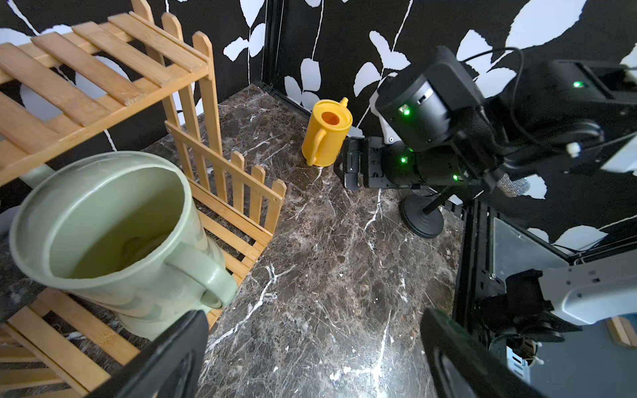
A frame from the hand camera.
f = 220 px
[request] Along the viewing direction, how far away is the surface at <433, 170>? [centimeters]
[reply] 21.8
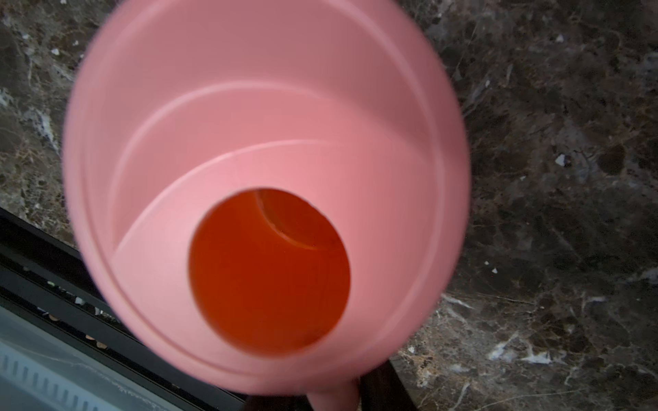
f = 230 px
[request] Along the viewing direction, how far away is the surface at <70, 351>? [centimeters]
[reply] 21.3
